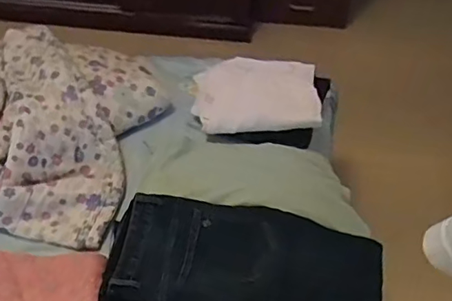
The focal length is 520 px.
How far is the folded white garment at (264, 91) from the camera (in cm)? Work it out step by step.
Opposite edges: (191, 110), (321, 103)
Real size ≈ 29.5 cm
Size in pixels = √((321 − 191)² + (110 − 103)²) = 130 px
Depth = focal length × real size ÷ size in pixels = 520 × 29.5 ÷ 130 = 118.0 cm
